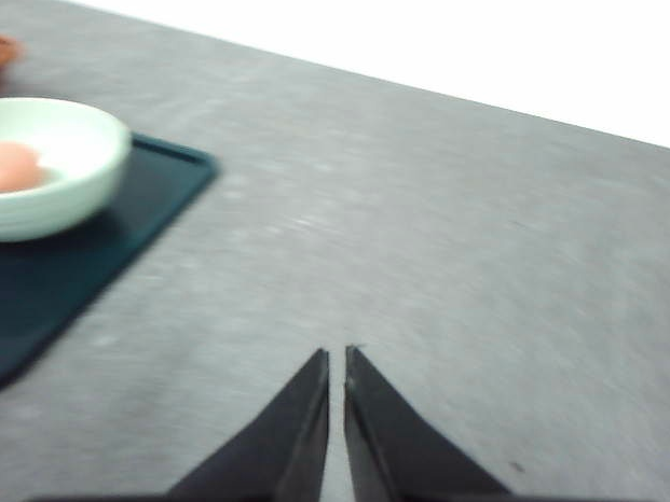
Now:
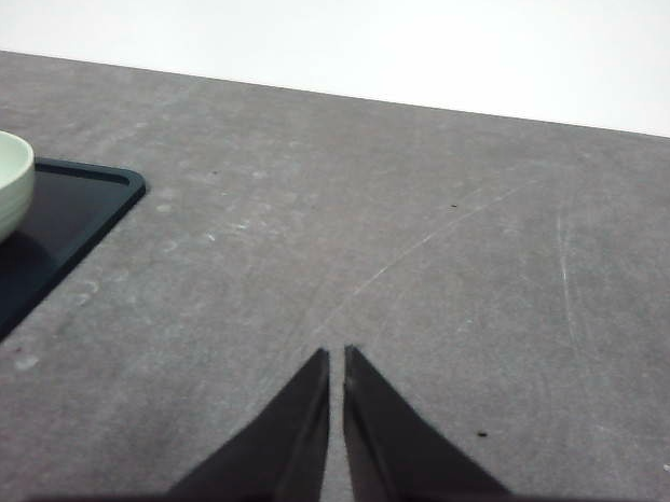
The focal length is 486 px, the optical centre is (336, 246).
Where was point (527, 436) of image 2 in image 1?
[559, 476]
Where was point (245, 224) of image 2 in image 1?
[308, 220]
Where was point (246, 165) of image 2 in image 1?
[312, 156]
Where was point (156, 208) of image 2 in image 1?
[227, 194]
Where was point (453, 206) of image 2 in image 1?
[513, 222]
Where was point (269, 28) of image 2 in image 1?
[347, 11]
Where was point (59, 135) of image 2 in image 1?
[140, 106]
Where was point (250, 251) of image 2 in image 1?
[310, 249]
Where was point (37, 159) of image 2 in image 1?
hidden
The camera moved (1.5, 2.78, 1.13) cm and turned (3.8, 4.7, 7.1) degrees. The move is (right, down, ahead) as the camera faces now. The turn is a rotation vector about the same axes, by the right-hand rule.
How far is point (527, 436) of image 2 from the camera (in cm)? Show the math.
Match in image 1: (559, 476)
Lens distortion: small
With the camera's turn undone = (559, 476) rotated by (-3.8, -4.7, -7.1) degrees = (547, 480)
Shift in y = 480 - 436 = 44 px
Pixels from centre = 480 - 246 = 234 px
Depth = (focal length * move down - pixels from centre * move ahead) / shift = (486 * 2.78 - 234 * 1.13) / 44 = (1351.08 - 264.42) / 44 = 1086.66 / 44 = 24.7 cm
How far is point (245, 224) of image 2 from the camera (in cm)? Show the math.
Match in image 1: (308, 220)
Lens distortion: small
With the camera's turn undone = (308, 220) rotated by (-3.8, -4.7, -7.1) degrees = (267, 258)
Shift in y = 258 - 224 = 34 px
Pixels from centre = 258 - 246 = 12 px
Depth = (focal length * move down - pixels from centre * move ahead) / shift = (486 * 2.78 - 12 * 1.13) / 34 = (1351.08 - 13.56) / 34 = 1337.52 / 34 = 39.3 cm
